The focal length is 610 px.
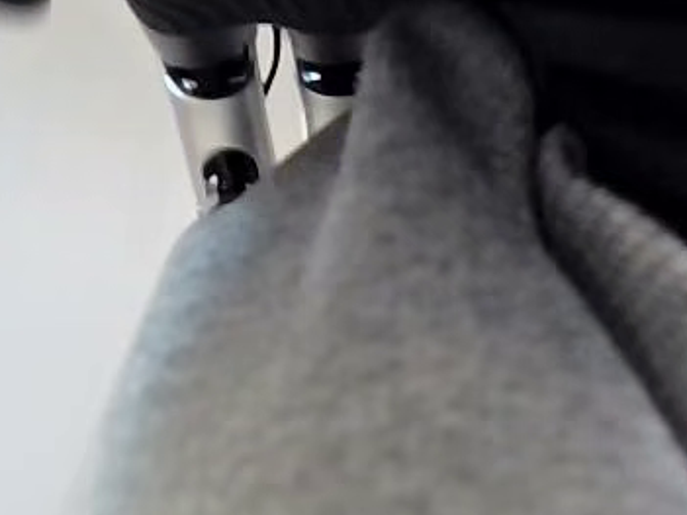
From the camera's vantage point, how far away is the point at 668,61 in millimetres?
61

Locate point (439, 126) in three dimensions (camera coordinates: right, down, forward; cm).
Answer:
(1.1, -1.5, 7.3)

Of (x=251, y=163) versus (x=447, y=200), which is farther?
(x=251, y=163)

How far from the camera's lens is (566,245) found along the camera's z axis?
0.069 metres

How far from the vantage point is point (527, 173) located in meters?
0.072

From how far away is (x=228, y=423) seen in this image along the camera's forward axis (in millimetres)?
61

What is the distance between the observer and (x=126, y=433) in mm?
66

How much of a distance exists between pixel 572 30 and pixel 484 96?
12mm

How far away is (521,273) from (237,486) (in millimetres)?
35

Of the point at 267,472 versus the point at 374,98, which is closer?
the point at 267,472

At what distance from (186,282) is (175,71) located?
0.054 meters

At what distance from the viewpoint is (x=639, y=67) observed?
0.064 metres

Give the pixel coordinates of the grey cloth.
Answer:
[429, 441]

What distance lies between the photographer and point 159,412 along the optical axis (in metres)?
0.066

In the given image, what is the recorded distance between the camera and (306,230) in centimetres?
8.0

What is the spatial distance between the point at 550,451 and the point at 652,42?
4.1 cm

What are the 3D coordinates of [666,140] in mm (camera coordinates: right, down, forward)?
(36, -13, 68)

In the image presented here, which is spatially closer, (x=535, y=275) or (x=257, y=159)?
(x=535, y=275)
